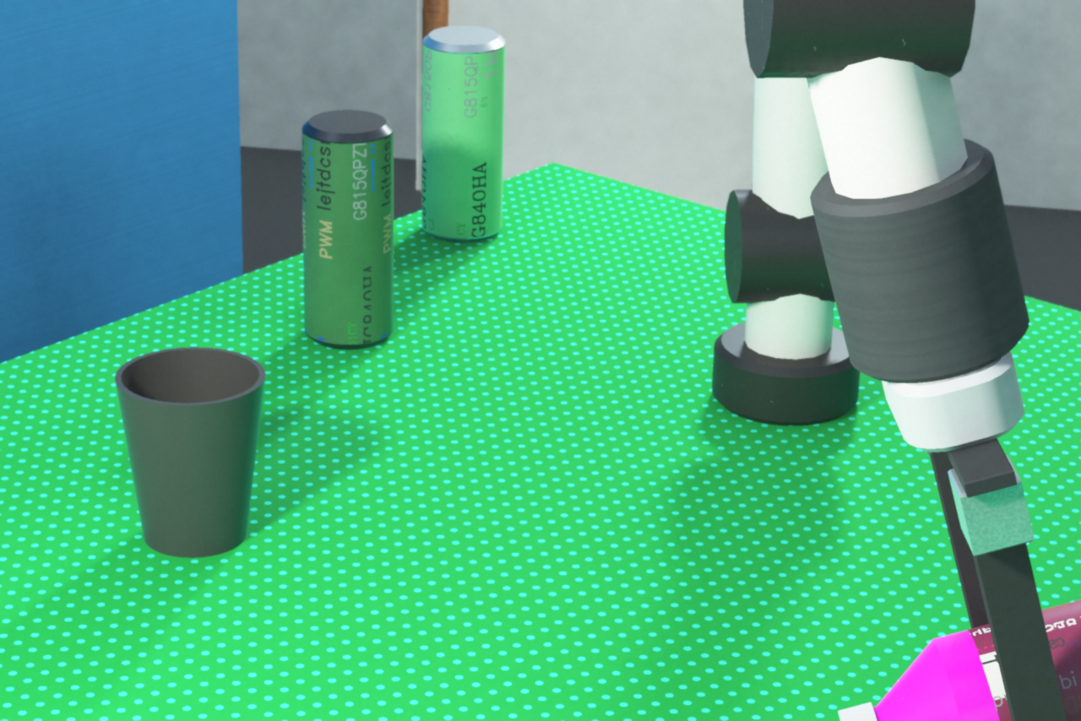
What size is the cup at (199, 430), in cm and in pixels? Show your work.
Real size ≈ 10.6 cm
Endpoints: (185, 348), (222, 553)
Size in the image = √((222 − 185)² + (553 − 348)²) = 208 px
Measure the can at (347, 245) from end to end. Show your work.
Real size ≈ 14.0 cm
Endpoints: (347, 110), (347, 349)
Size in the image = 349 − 110 = 239 px
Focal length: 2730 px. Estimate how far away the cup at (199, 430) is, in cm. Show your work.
Distance = focal length × real size ÷ size in the image = 2730 × 10.6 ÷ 208 = 139.1 cm
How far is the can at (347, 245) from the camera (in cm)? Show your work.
Distance = focal length × real size ÷ size in the image = 2730 × 14.0 ÷ 239 = 159.9 cm
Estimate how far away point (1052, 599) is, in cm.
133.9
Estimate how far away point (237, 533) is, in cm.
136.8
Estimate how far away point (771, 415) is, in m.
1.521
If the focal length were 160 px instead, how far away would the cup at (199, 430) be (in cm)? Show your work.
Distance = focal length × real size ÷ size in the image = 160 × 10.6 ÷ 208 = 8.2 cm
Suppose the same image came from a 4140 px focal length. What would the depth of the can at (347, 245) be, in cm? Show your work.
Distance = focal length × real size ÷ size in the image = 4140 × 14.0 ÷ 239 = 242.5 cm
